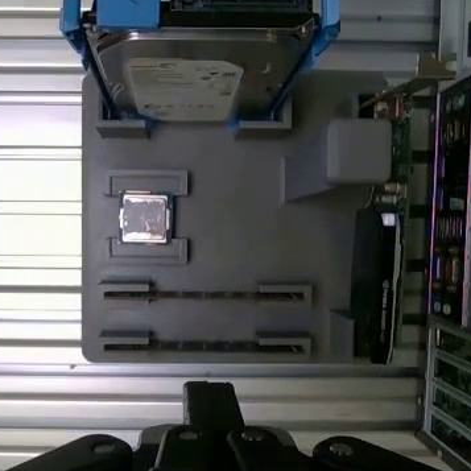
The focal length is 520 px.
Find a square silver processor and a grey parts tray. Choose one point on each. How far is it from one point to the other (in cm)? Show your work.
Square silver processor: at (143, 211), depth ≈ 35.8 cm
Grey parts tray: at (248, 273), depth ≈ 37.0 cm
Difference across the image ≈ 8.6 cm
Depth difference = 37.0 - 35.8 = 1.2 cm
Straight-line distance = √(difference across the image² + depth difference²) = √(8.6² + 1.2²) = 8.7 cm
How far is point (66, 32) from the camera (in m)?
0.22
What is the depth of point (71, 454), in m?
0.11
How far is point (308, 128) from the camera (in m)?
0.37
